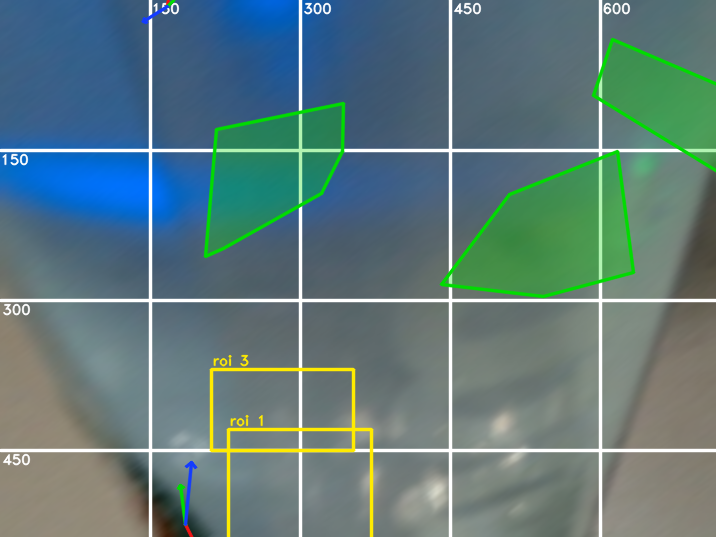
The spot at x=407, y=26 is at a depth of 0.100 m.
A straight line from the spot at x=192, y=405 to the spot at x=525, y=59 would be 0.093 m long.
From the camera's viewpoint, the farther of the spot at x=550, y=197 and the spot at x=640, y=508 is the spot at x=640, y=508.
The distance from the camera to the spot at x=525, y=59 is 0.101 m.
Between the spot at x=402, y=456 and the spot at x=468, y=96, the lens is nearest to the spot at x=468, y=96.
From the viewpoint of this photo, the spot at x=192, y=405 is 0.141 m away.
